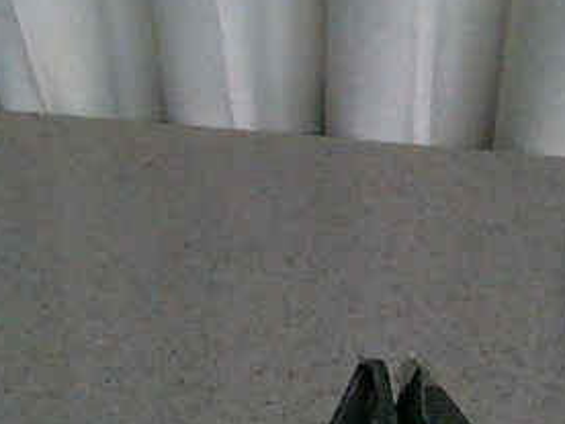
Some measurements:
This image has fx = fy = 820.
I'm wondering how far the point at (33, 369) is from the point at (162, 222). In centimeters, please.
15.3
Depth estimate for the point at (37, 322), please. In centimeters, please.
46.3
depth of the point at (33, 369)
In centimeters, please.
42.9
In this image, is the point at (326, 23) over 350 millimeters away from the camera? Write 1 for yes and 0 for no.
1
